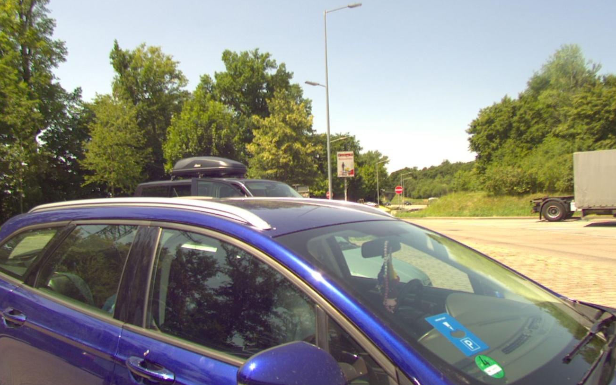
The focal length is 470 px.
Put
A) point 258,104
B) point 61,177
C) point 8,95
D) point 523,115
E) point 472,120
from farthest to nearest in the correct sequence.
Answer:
point 258,104 > point 472,120 > point 523,115 > point 61,177 > point 8,95

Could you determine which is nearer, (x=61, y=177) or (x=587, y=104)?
(x=61, y=177)

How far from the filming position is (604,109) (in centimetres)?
3736

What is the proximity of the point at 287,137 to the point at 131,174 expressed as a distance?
48.8ft

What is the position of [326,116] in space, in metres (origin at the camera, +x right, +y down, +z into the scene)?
(0.97, -4.23, 27.47)

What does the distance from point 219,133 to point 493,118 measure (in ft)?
94.2

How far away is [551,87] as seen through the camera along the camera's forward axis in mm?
51142

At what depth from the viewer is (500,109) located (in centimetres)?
4969

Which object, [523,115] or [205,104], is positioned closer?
[205,104]

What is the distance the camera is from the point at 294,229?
2.49 metres

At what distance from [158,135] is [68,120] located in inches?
438

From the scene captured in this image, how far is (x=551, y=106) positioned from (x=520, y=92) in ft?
11.1

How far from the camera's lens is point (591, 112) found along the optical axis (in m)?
38.1

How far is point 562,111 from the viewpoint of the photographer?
41.9 m

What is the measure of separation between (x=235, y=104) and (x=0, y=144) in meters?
46.1

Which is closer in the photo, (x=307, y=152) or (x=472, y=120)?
(x=307, y=152)

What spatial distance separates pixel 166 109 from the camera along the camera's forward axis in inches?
1942

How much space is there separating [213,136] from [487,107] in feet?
108

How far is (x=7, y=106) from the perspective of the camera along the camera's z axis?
87.9 feet

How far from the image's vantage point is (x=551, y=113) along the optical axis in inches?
1943

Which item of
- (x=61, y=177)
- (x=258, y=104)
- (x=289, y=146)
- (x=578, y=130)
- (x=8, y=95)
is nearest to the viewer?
(x=289, y=146)

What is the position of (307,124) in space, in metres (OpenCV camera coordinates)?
(-0.10, -3.41, 24.40)

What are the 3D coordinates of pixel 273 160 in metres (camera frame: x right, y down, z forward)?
(-1.91, -1.69, 25.19)
